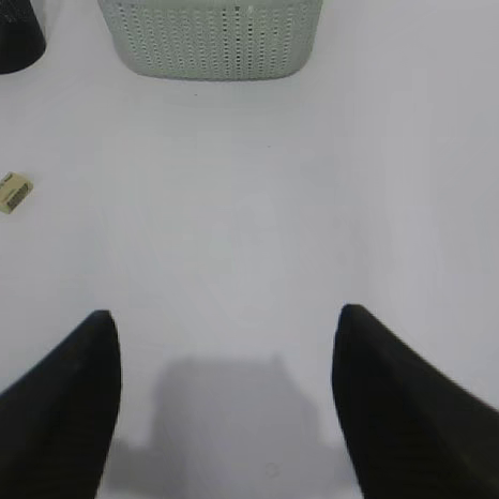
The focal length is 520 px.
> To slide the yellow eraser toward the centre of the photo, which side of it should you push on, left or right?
Left.
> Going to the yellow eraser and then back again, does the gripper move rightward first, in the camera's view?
No.
